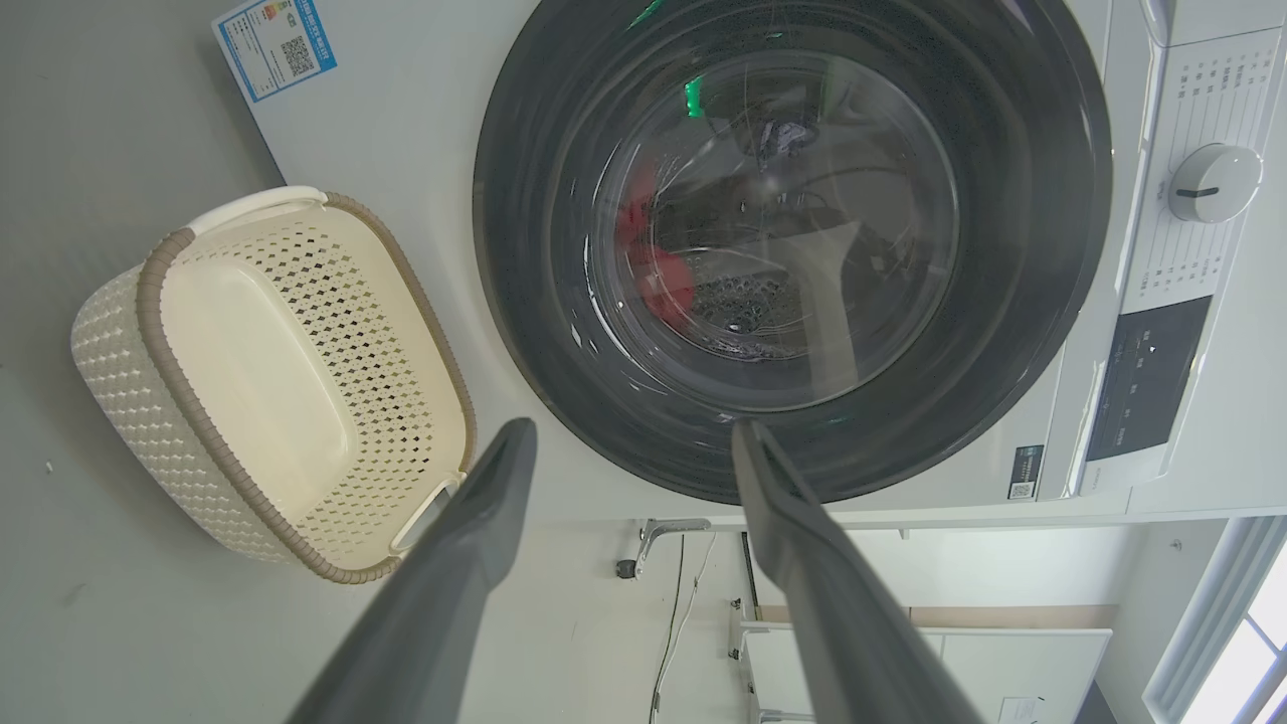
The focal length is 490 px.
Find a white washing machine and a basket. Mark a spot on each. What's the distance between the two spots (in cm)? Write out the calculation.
White washing machine: at (847, 219), depth ≈ 41.2 cm
Basket: at (261, 353), depth ≈ 44.8 cm
Gap in the image plane ≈ 53.9 cm
Depth gap = 44.8 − 41.2 = 3.6 cm
Distance = √(gap in the image plane² + depth gap²) = √(53.9² + 3.6²) = 54.0 cm
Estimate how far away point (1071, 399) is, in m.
0.421
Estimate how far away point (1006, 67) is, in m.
0.303
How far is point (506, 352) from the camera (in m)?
0.476
